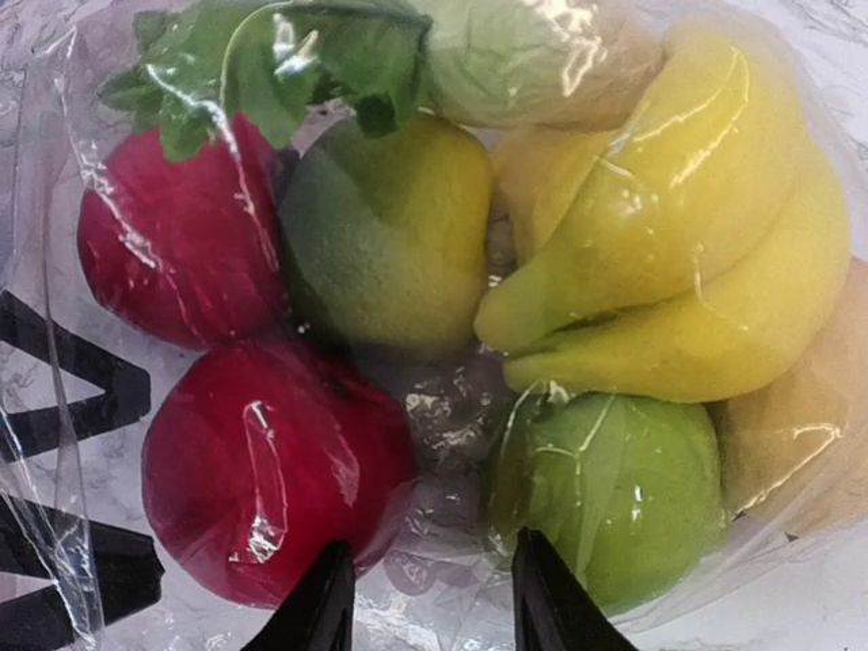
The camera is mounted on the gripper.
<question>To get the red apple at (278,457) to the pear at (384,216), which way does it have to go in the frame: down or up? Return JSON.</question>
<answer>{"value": "up"}</answer>
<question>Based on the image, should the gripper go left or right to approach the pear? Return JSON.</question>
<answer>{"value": "left"}</answer>
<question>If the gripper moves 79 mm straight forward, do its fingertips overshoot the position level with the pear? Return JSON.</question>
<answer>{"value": true}</answer>
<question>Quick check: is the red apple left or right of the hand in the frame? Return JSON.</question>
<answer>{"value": "left"}</answer>
